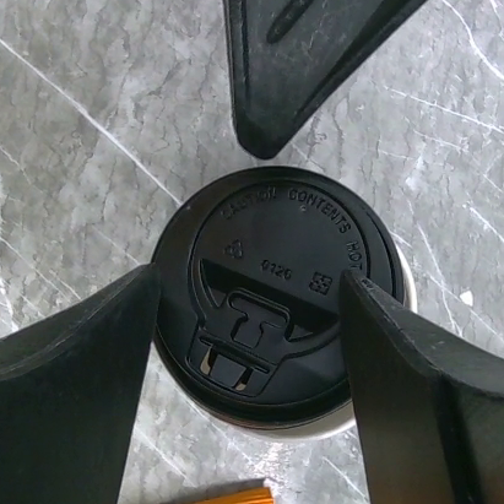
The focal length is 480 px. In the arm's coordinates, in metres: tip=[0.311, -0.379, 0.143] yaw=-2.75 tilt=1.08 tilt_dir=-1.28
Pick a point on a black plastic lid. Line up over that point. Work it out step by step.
Black plastic lid: at (253, 255)
Spot straight below the gripper: (245, 281)
Offset right in the image ≈ 0.003 m
Offset up in the image ≈ 0.009 m
Image right, in the arm's axes = (cos(yaw), sin(yaw)) = (cos(-2.75), sin(-2.75)) = (-0.924, -0.382)
Image up, in the arm's axes = (-sin(yaw), cos(yaw)) = (0.382, -0.924)
Move = offset right · image right + offset up · image up = 0.003 · (-0.924, -0.382) + 0.009 · (0.382, -0.924) = (0.001, -0.009) m
New position = tip + move = (0.311, -0.379) + (0.001, -0.009) = (0.312, -0.388) m
Length of the move = √(0.001² + (-0.009)²) = 0.009 m
Lined up already (within 0.02 m)? 0.009 < 0.02, so yes
